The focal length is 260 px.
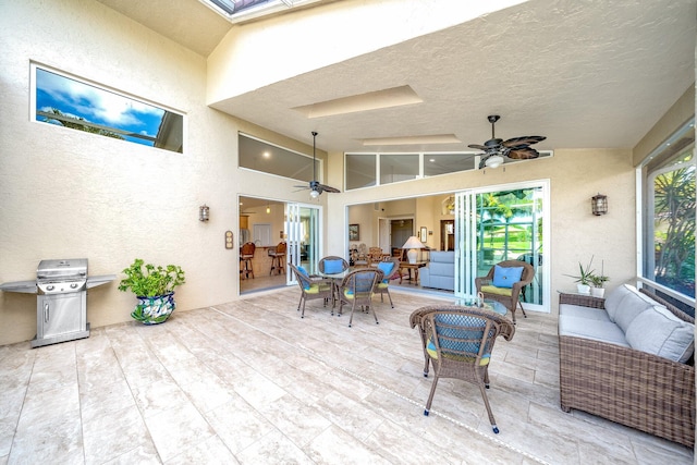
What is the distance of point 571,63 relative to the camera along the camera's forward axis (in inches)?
94.0

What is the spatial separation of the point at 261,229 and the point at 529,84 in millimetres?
10773

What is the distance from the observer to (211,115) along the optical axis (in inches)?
202

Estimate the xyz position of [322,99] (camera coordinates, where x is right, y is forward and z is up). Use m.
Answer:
(-0.39, 3.91, 2.02)

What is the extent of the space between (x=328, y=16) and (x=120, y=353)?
15.5ft

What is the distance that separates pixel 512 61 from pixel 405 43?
105 cm

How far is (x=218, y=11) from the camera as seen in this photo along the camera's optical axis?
13.0 feet

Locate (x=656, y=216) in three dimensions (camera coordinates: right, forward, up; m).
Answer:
(4.10, 3.43, 0.22)

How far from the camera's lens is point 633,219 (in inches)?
158

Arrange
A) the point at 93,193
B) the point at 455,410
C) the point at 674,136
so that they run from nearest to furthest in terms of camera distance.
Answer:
the point at 455,410 < the point at 674,136 < the point at 93,193

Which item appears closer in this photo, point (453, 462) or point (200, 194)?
point (453, 462)

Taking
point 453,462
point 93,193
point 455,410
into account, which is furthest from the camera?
point 93,193

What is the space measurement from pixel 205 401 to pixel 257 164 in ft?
16.6

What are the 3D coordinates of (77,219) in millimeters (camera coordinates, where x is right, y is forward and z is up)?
(-3957, 3760, 191)

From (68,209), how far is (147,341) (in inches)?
88.8

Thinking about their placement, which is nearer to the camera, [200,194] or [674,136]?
[674,136]

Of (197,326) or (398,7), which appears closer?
(398,7)

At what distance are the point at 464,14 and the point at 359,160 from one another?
5.24 meters

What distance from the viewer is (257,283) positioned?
7.55 metres

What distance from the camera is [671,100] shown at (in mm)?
2752

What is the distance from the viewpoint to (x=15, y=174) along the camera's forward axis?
3342mm

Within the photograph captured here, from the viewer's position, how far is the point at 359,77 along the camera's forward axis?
319 cm

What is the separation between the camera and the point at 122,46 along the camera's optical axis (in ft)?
13.6
